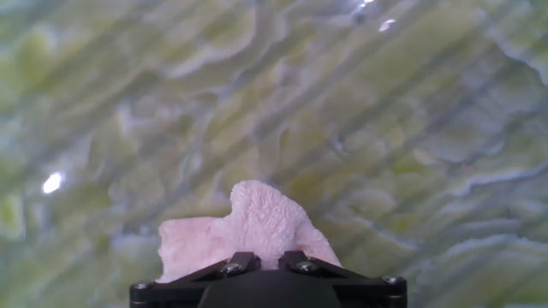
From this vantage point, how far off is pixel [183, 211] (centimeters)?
approximately 29.8 cm
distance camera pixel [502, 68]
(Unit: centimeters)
approximately 30.1 cm
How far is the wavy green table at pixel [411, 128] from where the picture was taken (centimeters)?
approximately 30.3 cm
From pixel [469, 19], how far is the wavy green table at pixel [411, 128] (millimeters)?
approximately 92 mm
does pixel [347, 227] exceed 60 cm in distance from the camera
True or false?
false
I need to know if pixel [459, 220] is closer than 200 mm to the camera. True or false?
false
